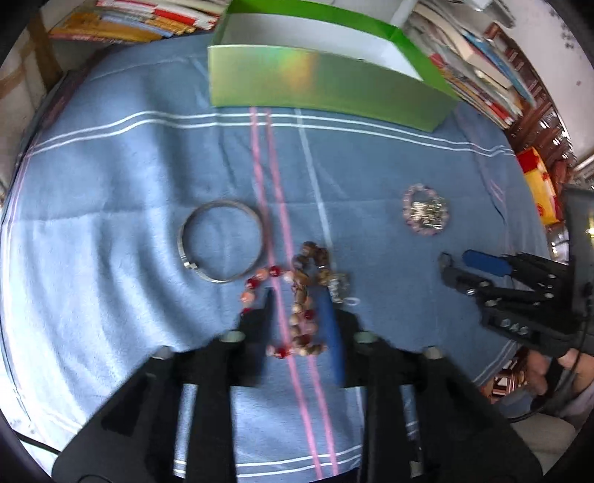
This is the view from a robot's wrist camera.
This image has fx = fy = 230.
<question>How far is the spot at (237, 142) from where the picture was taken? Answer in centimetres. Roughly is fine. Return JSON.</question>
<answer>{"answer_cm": 18}</answer>
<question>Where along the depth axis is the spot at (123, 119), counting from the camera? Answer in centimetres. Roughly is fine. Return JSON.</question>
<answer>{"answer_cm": 16}</answer>
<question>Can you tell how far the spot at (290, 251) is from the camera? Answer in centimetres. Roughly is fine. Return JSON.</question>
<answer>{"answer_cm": 17}</answer>
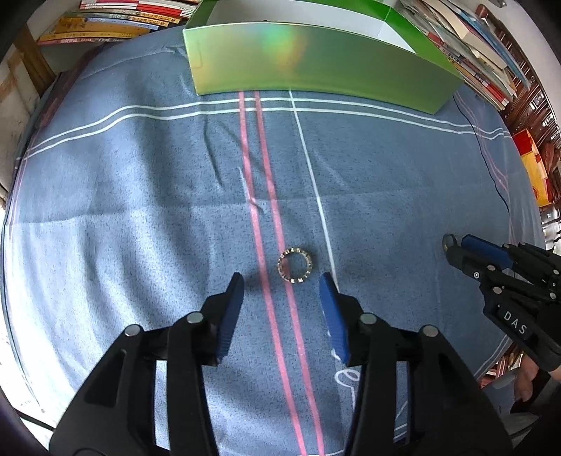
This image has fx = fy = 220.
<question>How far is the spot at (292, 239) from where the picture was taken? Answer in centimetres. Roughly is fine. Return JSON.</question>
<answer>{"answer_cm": 14}</answer>
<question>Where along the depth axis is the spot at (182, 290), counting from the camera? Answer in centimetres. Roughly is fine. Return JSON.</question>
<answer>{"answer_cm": 12}</answer>
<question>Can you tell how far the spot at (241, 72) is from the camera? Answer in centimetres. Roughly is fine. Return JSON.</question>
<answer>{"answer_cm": 15}</answer>
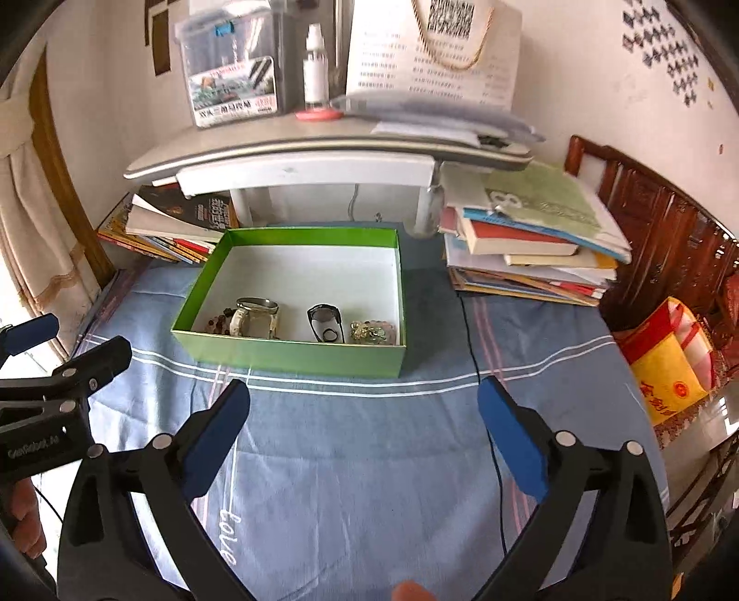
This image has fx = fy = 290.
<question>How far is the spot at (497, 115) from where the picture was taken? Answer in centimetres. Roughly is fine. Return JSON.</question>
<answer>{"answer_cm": 25}</answer>
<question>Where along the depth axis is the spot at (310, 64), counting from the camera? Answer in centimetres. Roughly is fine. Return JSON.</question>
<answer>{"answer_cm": 26}</answer>
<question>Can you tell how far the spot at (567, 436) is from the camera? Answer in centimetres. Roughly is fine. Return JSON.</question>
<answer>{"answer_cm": 6}</answer>
